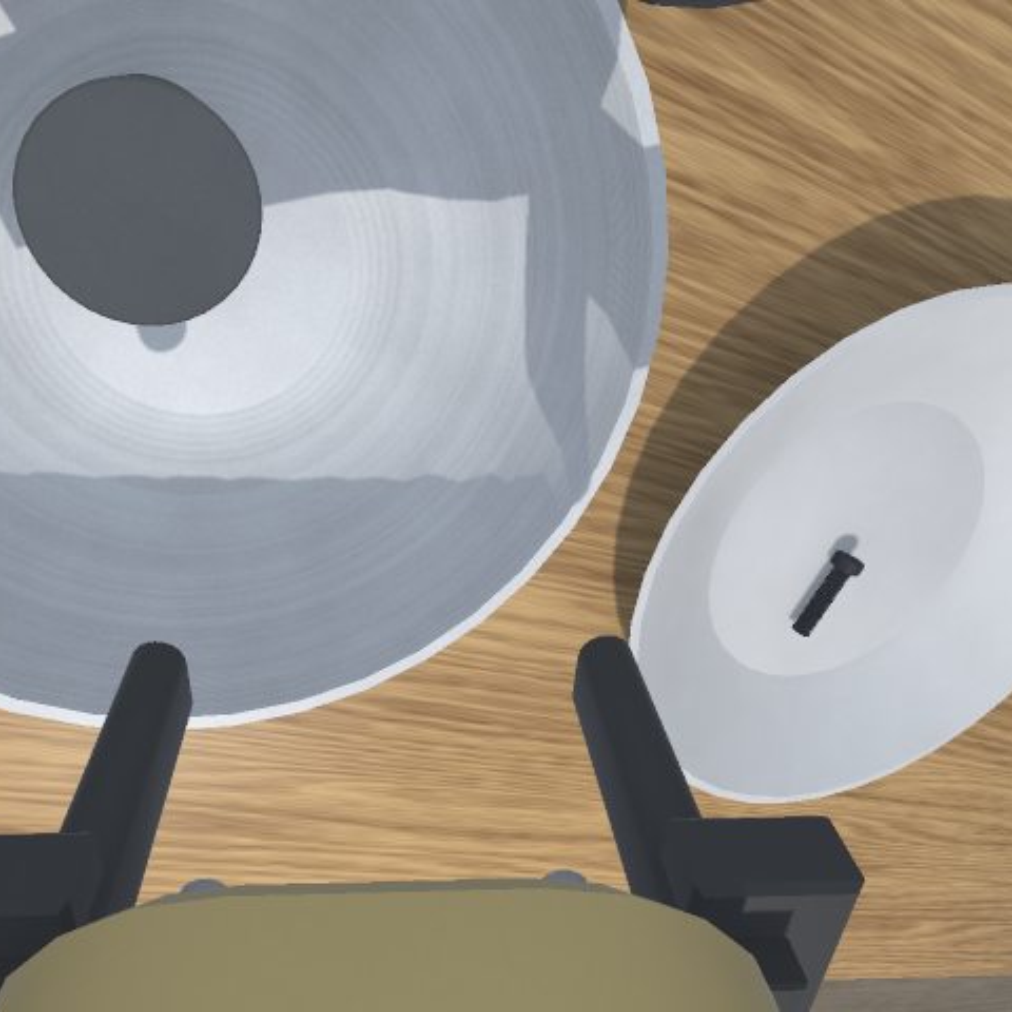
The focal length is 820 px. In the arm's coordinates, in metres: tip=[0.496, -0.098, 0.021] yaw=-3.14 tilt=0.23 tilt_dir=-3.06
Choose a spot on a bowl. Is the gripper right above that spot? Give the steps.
Bowl: at (230, 435)
Where the gripper would land: (323, 511)
Offset right in the image ~ -0.019 m
Offset up in the image ~ 0.016 m
Image right, in the arm's axes = (cos(yaw), sin(yaw)) = (cos(-3.14), sin(-3.14)) = (-1.000, -0.002)
Image up, in the arm's axes = (-sin(yaw), cos(yaw)) = (0.002, -1.000)
Move = offset right * image right + offset up * image up = -0.019 * (-1.000, -0.002) + 0.016 * (0.002, -1.000) = (0.019, -0.016) m
Goal = tip + move = (0.496, -0.098) + (0.019, -0.016) = (0.515, -0.114) m
Distance to move = sqrt(0.019**2 + (-0.016)**2) = 0.025 m
Lined up (within 0.02 m)? 0.025 >= 0.02, so no
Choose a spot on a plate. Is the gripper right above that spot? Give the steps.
Plate: at (935, 521)
Where the gripper would land: (323, 511)
Offset right in the image ~ 0.200 m
Offset up in the image ~ -0.036 m
Image right, in the arm's axes = (cos(yaw), sin(yaw)) = (cos(-3.14), sin(-3.14)) = (-1.000, -0.002)
Image up, in the arm's axes = (-sin(yaw), cos(yaw)) = (0.002, -1.000)
Move = offset right * image right + offset up * image up = 0.200 * (-1.000, -0.002) + (-0.036) * (0.002, -1.000) = (-0.200, 0.036) m
Goal = tip + move = (0.496, -0.098) + (-0.200, 0.036) = (0.296, -0.062) m
Distance to move = sqrt((-0.200)**2 + 0.036**2) = 0.203 m
Lined up (within 0.02 m)? 0.203 >= 0.02, so no
